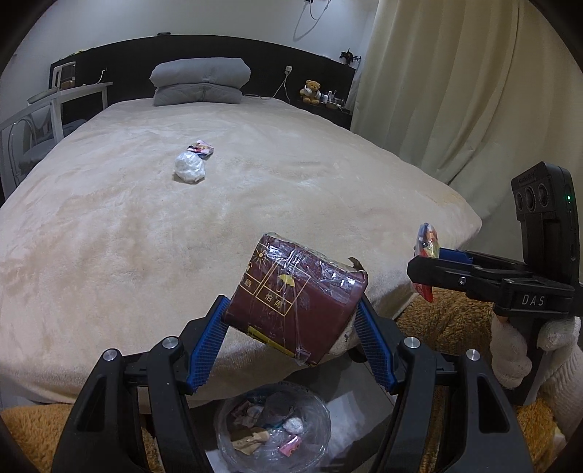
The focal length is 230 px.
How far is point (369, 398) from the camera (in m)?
0.549
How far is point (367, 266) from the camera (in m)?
0.300
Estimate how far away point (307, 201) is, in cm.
35.1
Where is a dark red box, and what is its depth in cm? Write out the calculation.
Location: (294, 301)
Edge pixels: (243, 274), (347, 323)
Span in pixels = √((347 − 243)² + (323 − 274)²) = 115 px
True span ≈ 5.2 cm
Depth = focal length × true span ÷ span in pixels = 230 × 5.2 ÷ 115 = 10.4 cm
